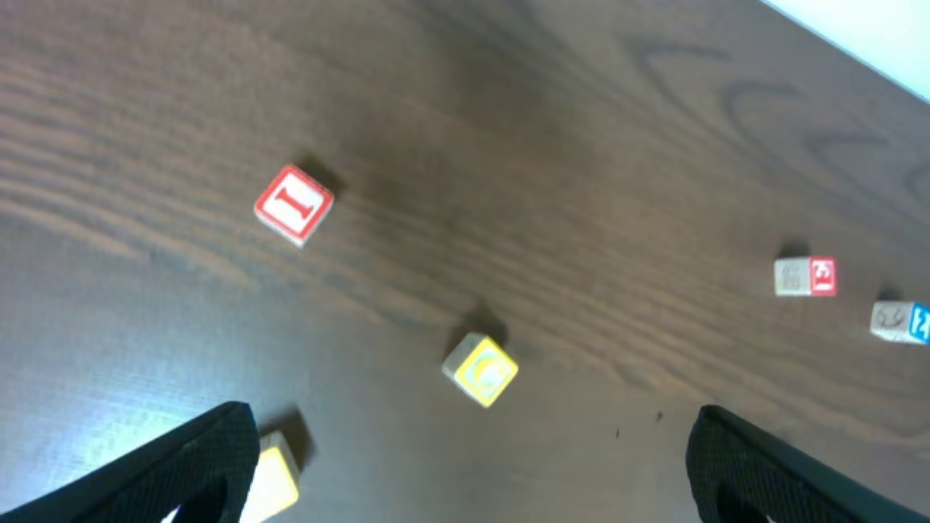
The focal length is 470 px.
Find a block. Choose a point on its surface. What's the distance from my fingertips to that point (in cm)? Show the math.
Where the fingertips would meet: pixel (464, 428), depth ≈ 9.5 cm
Block: pixel (480, 365), depth ≈ 27.3 cm
Forward = object depth - fingertip depth = 27.3 - 9.5 = 17.8 cm
Right of the fingertips ≈ 0.7 cm
Down from the fingertips ≈ 2.6 cm
Straight-line distance = sqrt(forward^2 + right^2 + down^2) = sqrt(17.8^2 + 0.7^2 + 2.6^2) = 18.0 cm
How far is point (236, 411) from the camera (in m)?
0.088
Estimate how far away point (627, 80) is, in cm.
35.8
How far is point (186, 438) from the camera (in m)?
0.075
